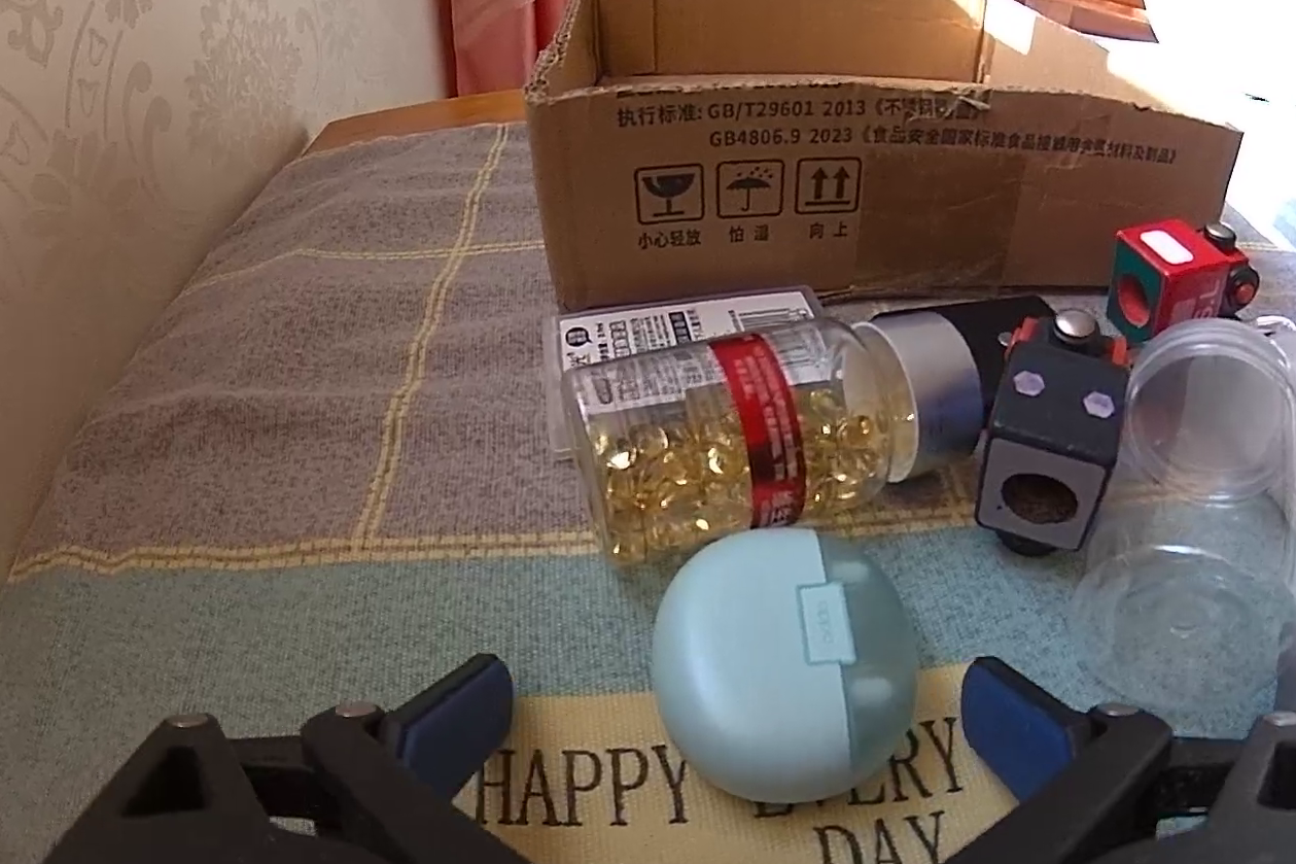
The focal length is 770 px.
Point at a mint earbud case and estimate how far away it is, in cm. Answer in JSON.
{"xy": [783, 667], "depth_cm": 13.5}
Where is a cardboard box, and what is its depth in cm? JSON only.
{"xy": [851, 182], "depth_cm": 22.2}
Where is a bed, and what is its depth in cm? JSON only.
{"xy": [234, 371], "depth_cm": 22.1}
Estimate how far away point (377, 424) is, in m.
0.21
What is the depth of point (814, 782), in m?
0.13
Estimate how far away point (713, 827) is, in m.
0.14
